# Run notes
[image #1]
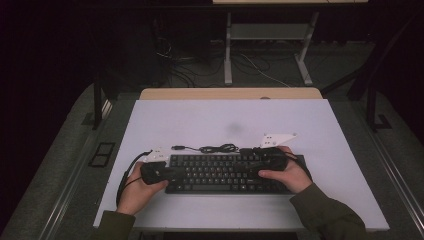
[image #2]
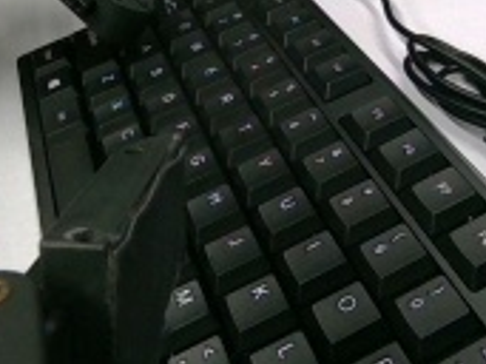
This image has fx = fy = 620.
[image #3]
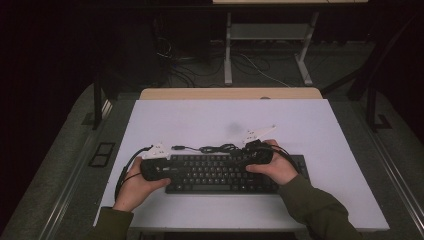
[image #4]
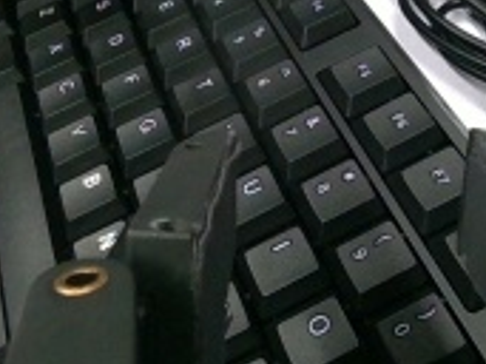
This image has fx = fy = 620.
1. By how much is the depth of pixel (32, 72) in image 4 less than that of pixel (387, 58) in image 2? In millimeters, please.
52 mm.
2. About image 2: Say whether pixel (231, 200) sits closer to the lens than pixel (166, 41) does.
Yes.
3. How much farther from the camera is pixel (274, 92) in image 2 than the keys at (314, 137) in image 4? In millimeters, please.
63 mm.
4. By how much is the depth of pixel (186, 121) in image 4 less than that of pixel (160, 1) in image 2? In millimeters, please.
113 mm.
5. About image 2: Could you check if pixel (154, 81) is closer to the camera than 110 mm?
No.
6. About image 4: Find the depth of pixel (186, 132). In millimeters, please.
171 mm.
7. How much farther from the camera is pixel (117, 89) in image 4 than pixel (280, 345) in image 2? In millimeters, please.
28 mm.
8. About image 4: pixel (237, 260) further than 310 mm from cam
No.
